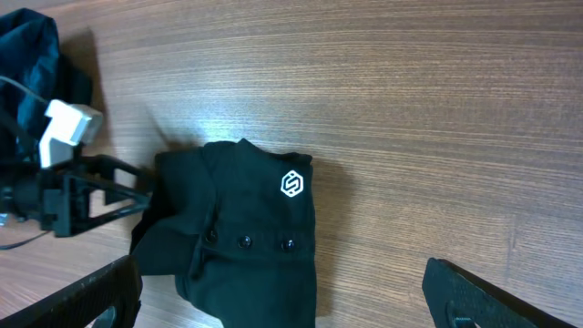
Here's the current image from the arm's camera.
Does the small white logo at (292, 180) exceed the width that fits between gripper fingers opened to 10 mm?
[A] No
[B] Yes

B

On screen, relative to the black garment at (223, 232), is the small white logo at (292, 180) up or down?
[A] up
[B] down

A

